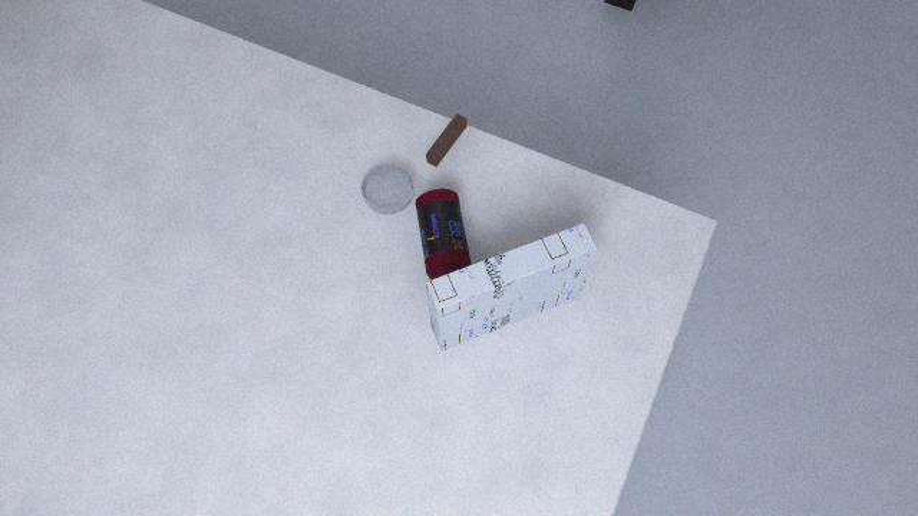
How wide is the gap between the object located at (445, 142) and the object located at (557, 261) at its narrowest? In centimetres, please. 18.8
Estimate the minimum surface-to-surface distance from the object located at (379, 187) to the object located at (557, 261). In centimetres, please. 14.4
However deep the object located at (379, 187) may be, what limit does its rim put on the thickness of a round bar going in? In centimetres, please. 5.9
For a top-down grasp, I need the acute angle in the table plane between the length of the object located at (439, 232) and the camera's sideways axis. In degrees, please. 81
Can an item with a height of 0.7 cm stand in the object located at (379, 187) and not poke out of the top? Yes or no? yes
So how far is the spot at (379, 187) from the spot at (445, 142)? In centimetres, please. 9.6
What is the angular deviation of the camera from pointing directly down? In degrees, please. 25
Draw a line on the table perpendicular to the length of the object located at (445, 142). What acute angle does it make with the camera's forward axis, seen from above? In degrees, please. 58
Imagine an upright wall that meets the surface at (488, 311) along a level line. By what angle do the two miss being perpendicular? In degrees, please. 90
